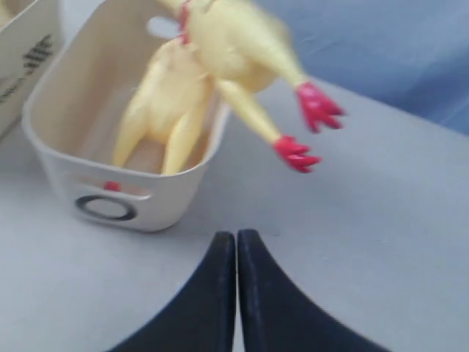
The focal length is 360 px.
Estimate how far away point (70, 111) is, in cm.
43.2
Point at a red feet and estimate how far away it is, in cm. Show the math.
Position in the image: (292, 152)
Edges: (279, 138), (310, 167)
Apparent size = √((310 - 279)² + (167 - 138)²) = 42 px
Actual size ≈ 3.7 cm
Depth = focal length · actual size / apparent size = 360 · 3.7 / 42 = 31.7 cm
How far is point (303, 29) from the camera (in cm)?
73.7
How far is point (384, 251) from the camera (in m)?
0.511
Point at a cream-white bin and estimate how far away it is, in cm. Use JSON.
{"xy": [77, 103], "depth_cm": 44.6}
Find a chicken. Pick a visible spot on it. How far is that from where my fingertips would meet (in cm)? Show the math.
Where the fingertips would meet: pixel (238, 263), depth ≈ 12.0 cm
Chicken: pixel (243, 47), depth ≈ 34.1 cm
Ahead = object depth - fingertip depth = 34.1 - 12.0 = 22.1 cm
Right of the fingertips ≈ 0.8 cm
Down from the fingertips ≈ -14.1 cm
Total distance = √(ahead² + right² + down²) = √(22.1² + 0.8² + (-14.1)²) = 26.2 cm
